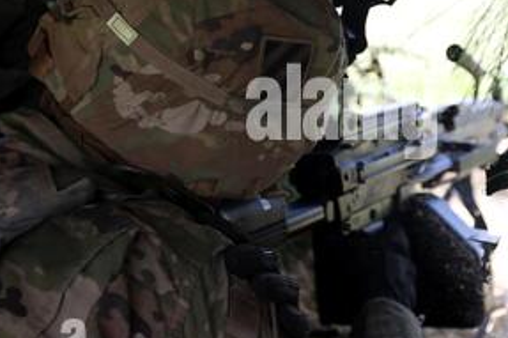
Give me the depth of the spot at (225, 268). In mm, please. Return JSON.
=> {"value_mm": 1246}
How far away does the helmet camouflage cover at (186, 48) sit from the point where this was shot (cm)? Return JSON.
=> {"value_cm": 125.3}
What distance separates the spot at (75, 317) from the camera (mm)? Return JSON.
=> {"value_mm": 1171}
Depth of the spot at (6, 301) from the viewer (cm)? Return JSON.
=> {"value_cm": 117.7}
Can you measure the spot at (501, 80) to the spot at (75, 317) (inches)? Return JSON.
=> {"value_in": 21.6}
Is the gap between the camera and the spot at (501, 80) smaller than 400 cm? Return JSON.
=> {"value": true}
